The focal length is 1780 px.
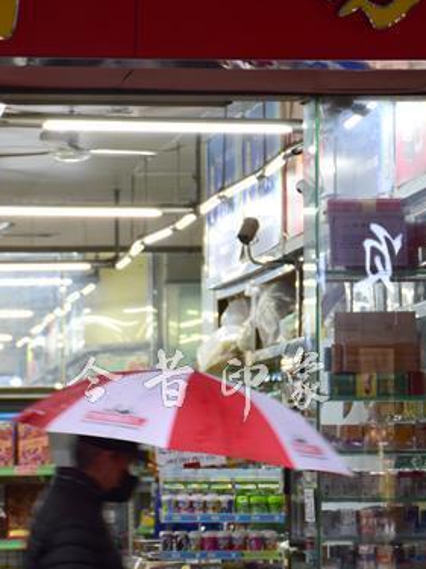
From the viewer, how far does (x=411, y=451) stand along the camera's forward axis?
7830mm

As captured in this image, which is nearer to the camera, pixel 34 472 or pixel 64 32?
pixel 64 32

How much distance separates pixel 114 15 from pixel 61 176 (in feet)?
40.2

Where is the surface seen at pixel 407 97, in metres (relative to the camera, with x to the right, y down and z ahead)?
(0.86, -0.82, 7.96)

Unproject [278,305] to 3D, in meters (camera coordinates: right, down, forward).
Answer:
(0.37, 0.12, 10.09)

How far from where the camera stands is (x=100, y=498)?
5838 mm

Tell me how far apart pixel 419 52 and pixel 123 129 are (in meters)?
3.92

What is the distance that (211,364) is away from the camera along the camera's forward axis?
34.4 ft

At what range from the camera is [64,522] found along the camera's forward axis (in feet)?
18.9

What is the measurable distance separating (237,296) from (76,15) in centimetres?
439

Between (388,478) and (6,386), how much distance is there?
45.2 feet

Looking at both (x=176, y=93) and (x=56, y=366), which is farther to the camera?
(x=56, y=366)

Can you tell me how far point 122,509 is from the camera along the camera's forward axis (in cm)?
1285

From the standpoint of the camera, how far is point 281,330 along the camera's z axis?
9903 millimetres

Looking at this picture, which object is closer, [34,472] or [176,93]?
[176,93]

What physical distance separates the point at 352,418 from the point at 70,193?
12.8 meters

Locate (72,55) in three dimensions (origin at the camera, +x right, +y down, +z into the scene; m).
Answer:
(-0.57, -0.92, 7.20)

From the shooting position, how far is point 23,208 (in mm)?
15072

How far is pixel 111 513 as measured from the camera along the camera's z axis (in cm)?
1291

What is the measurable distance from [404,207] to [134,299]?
13011 mm

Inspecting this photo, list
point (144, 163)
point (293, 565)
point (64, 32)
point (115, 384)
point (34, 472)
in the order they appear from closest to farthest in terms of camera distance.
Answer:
point (115, 384) → point (64, 32) → point (293, 565) → point (34, 472) → point (144, 163)

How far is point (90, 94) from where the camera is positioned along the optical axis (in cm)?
786

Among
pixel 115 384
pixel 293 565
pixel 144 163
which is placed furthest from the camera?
pixel 144 163
